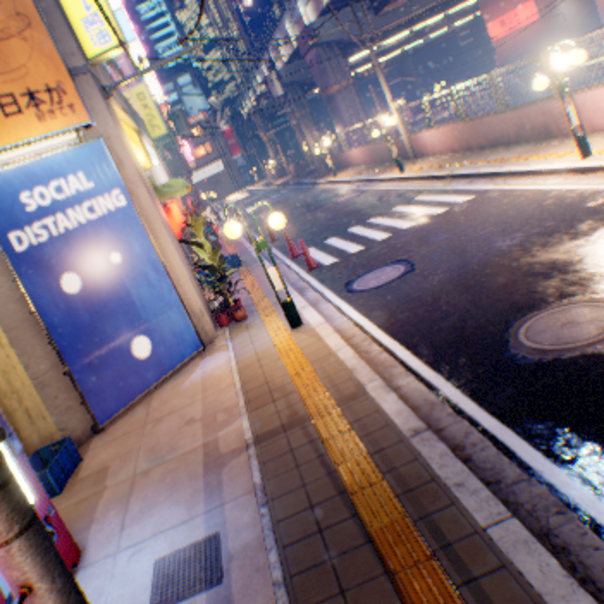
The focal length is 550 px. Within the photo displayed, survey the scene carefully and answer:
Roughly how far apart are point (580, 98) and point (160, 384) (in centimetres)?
1189

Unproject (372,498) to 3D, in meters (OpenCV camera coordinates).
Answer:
(0.54, 1.60, 4.75)

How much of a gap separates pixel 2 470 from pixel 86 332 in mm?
7147

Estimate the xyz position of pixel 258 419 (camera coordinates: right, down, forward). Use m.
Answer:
(-0.58, 1.45, 6.94)

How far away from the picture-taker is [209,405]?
798cm

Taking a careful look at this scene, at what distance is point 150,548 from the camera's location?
5240 mm

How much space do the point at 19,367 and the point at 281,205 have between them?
1051 inches

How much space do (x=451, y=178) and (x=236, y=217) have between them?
77.7 feet

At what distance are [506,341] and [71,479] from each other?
595 cm

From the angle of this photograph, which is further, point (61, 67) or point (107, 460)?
point (61, 67)

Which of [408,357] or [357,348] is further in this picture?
[357,348]

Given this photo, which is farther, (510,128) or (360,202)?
(360,202)

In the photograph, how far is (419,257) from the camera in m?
11.4

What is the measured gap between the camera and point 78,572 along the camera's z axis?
5.30 metres

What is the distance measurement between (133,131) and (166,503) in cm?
1309

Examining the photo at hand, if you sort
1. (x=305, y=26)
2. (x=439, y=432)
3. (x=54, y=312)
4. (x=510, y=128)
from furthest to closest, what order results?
(x=305, y=26) > (x=510, y=128) > (x=54, y=312) > (x=439, y=432)

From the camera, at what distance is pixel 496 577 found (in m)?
3.66

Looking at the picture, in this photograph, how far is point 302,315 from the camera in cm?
1021

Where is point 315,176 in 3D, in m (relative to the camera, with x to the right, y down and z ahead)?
(0.79, -9.30, 40.71)

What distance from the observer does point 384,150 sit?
91.1 ft

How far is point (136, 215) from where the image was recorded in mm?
9732

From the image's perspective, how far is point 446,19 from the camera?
51697 mm

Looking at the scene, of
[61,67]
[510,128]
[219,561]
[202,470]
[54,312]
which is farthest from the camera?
[510,128]
